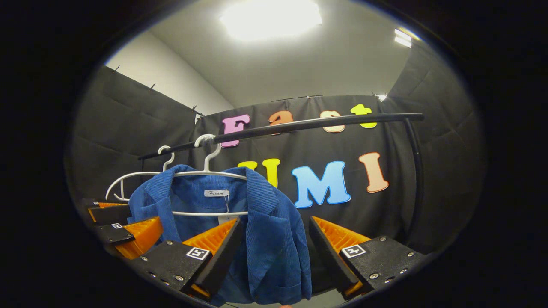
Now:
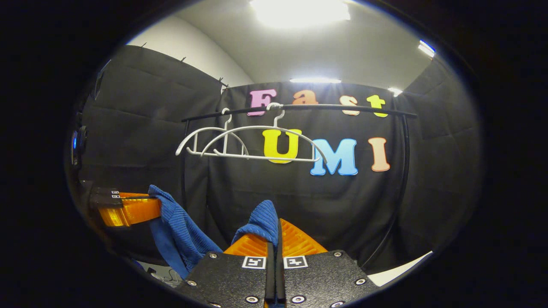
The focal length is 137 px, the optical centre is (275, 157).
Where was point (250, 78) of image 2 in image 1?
[232, 105]
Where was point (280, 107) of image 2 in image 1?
[212, 141]
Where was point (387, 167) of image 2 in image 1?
[385, 185]
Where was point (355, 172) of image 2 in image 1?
[348, 198]
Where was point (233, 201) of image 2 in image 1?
hidden
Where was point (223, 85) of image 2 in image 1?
[197, 114]
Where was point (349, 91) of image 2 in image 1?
[329, 105]
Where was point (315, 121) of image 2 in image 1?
[294, 147]
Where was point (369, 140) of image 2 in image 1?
[359, 158]
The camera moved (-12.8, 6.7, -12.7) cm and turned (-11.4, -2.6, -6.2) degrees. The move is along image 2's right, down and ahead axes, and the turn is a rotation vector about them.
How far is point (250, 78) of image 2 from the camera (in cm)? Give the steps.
Same point in image 1: (232, 105)
Lens distortion: too large to triangulate
Estimated depth: about 249.5 cm
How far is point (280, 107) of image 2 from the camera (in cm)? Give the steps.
Same point in image 1: (212, 141)
Lens distortion: too large to triangulate
Estimated depth: about 38.7 cm
